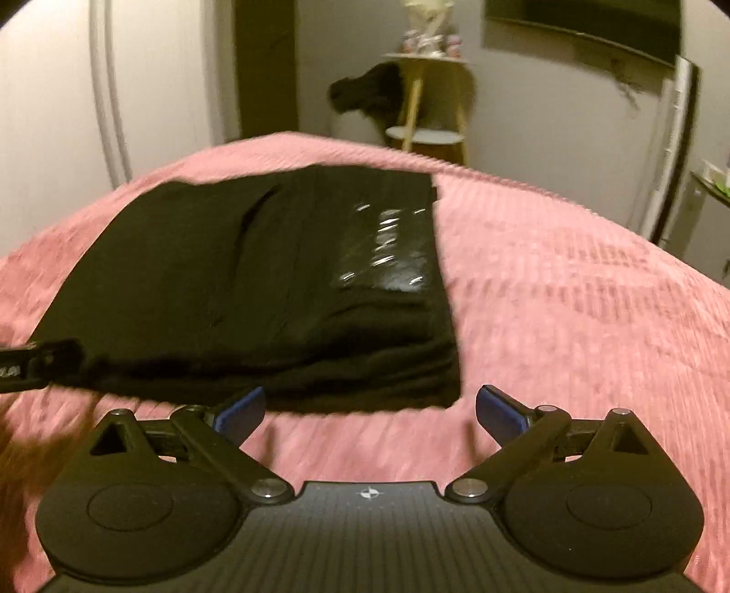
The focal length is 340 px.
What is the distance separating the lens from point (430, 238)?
0.802 feet

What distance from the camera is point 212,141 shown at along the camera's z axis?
128.3 cm

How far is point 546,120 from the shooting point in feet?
4.445

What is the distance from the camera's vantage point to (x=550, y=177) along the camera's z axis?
1.509 m

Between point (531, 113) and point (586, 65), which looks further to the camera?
point (531, 113)

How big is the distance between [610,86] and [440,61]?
0.857 m

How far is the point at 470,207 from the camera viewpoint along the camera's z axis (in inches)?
14.51

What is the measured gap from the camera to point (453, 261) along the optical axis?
28.7 centimetres

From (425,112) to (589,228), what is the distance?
1.643 m

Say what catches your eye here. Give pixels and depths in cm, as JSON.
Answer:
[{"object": "pants", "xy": [256, 292], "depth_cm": 22.0}, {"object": "bedspread", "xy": [570, 297], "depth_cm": 25.2}]

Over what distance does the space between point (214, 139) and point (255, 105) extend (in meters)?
1.201

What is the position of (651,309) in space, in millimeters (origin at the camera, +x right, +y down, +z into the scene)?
(259, -1, 236)

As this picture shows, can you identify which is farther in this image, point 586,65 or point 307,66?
point 307,66

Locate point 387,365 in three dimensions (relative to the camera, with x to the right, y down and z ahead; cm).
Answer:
(0.9, 3.2, 19.5)

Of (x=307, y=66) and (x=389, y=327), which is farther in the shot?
(x=307, y=66)

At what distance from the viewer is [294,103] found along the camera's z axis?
2.246 metres

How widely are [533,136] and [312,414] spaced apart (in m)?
1.801

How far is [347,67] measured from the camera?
1.833 m
